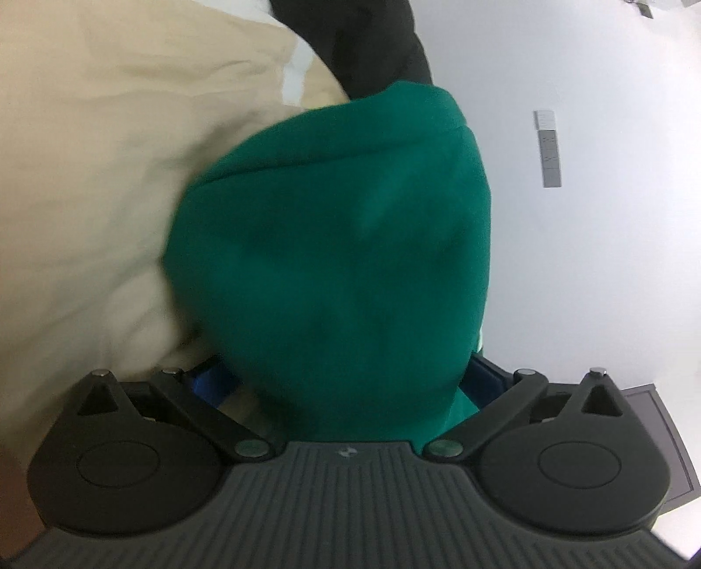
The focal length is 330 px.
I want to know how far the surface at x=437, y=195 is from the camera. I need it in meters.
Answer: 0.097 meters.
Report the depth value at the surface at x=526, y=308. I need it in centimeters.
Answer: 141.8 centimeters.
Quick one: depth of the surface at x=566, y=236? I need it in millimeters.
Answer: 1268 millimeters.
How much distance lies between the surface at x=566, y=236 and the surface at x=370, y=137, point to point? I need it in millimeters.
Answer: 1526 millimeters.
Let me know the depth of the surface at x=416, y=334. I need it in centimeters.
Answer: 10.3 centimeters.
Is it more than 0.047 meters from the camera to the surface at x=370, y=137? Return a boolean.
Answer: True
